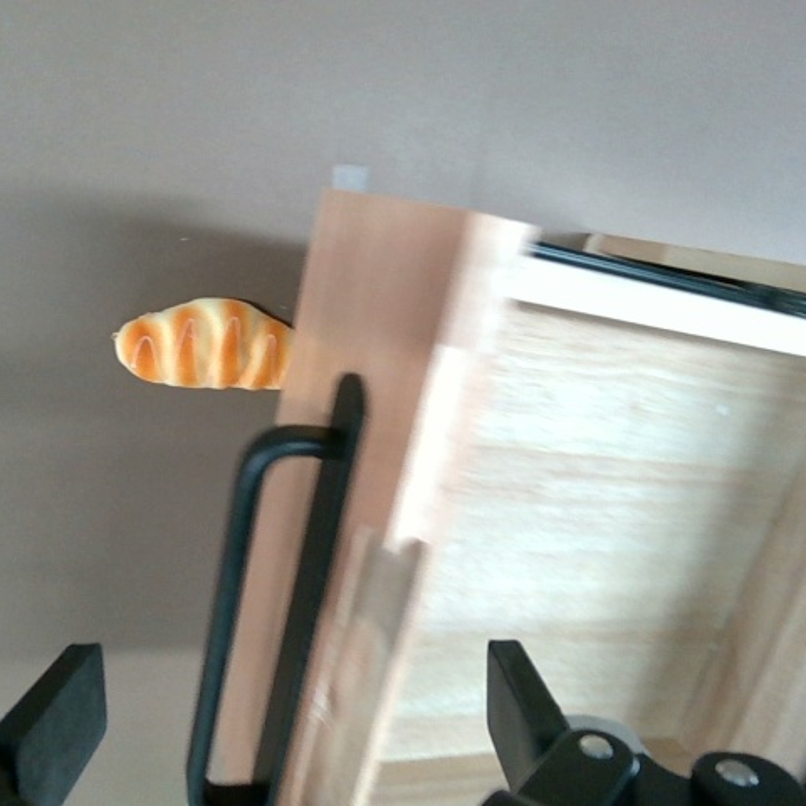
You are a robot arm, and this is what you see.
Prompt: quick check: the drawer at x=375, y=437 left or right of the tool tip
Reply in plain English.
Response: Looks like right.

Prompt: Please say whether the bread at x=207, y=345 lies to the right of the robot's hand.
Response: No.

Prompt: In this picture, how far from the camera is the drawer at x=375, y=437? A rough figure will do. Reply in plain English.
Response: It's 20cm away.

Prompt: As viewed from the wrist camera, by how much is the drawer at x=375, y=437 above or below the gripper's line? A rough figure will do. Reply in plain English.
Response: 4cm up.

Prompt: What forward distance along the approach axis separates the fingertips from the bread at x=207, y=345? A rough figure will do. Reply in plain English.
Response: It's 28cm.

Prompt: Give the distance from the end effector fingertips to the handle at x=301, y=654. A rough figure will do. Reply in plain English.
Response: approx 7cm

